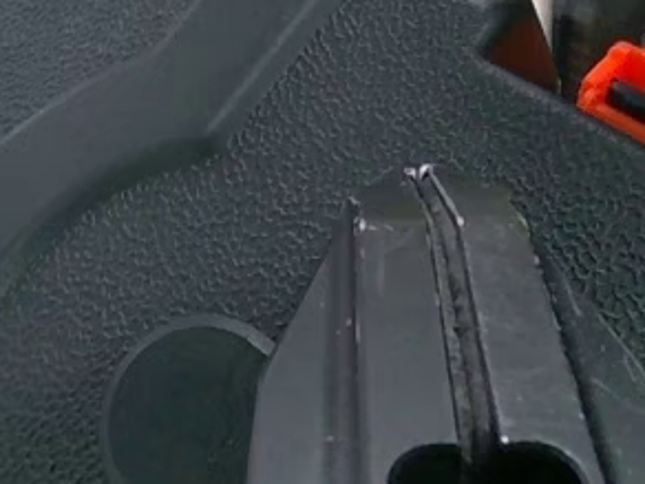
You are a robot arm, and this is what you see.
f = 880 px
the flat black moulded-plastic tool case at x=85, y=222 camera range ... 122 millimetres
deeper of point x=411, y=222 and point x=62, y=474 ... Point x=62, y=474
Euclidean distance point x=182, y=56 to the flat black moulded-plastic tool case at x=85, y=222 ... 27 millimetres
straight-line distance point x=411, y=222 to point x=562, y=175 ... 33 millimetres
